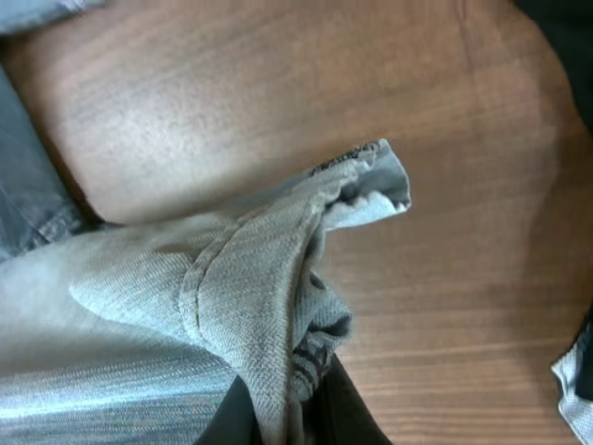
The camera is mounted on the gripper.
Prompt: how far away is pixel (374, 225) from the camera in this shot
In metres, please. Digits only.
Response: 0.255

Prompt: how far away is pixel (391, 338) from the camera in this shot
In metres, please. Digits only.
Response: 0.277

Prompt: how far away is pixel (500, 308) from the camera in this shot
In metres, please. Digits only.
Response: 0.246

